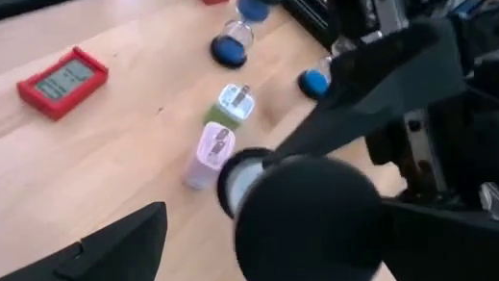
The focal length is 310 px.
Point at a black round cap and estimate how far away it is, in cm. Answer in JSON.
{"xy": [308, 240], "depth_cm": 8.9}
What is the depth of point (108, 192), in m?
0.241
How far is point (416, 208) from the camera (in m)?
0.087
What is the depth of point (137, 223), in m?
0.086
